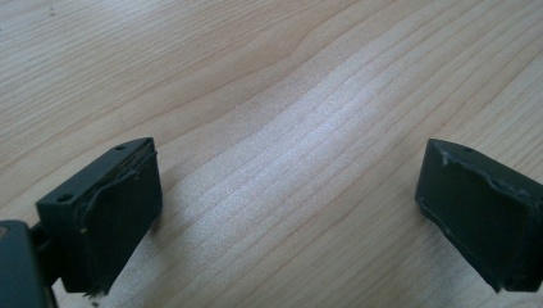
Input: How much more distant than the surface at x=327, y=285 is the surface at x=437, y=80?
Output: Approximately 3.2 cm.
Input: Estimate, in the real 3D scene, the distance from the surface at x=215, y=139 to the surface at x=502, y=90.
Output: Approximately 12.1 cm.
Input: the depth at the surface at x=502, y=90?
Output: Approximately 11.6 cm.
